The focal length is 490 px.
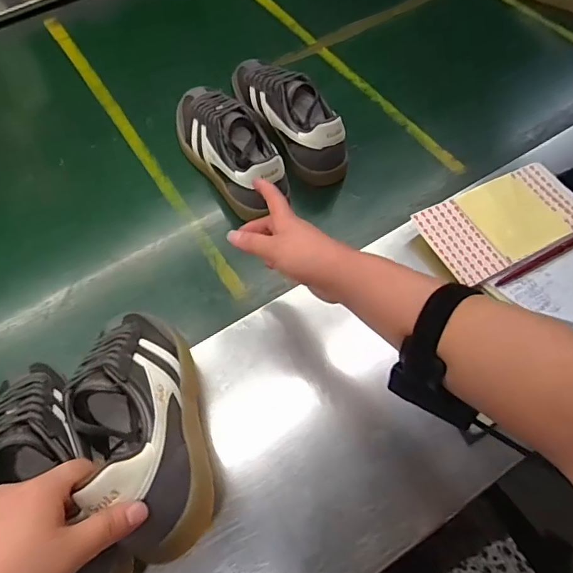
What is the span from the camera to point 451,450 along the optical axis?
0.48 m

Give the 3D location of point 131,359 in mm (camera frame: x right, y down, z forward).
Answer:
(-133, 62, 410)

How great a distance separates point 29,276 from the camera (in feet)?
2.09

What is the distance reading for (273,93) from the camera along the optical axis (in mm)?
643

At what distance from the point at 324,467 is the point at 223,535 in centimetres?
10.7

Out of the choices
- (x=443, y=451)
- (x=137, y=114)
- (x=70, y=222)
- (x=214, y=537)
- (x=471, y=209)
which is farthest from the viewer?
(x=137, y=114)

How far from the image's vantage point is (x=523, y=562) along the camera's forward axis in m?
0.51

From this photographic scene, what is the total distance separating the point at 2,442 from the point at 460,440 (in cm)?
39.7

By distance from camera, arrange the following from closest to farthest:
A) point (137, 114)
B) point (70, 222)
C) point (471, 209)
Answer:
point (471, 209), point (70, 222), point (137, 114)

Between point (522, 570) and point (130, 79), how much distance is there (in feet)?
3.30

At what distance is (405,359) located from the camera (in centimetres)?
36.5

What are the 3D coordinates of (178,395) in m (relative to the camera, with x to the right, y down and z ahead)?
(-0.092, 0.091, 0.409)

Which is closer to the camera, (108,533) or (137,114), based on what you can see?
(108,533)

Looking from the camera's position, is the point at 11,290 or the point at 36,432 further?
the point at 11,290

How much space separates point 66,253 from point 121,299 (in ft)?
0.45

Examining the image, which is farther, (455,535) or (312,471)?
(455,535)

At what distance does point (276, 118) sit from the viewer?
2.159 ft

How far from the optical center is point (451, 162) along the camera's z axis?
684 mm

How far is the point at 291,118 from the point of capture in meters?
0.64

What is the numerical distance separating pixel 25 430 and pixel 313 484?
0.819ft

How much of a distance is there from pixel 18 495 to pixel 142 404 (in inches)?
4.23

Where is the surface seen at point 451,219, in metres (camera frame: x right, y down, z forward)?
(0.189, -0.079, 0.576)

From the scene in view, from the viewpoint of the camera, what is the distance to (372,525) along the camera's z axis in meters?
0.43
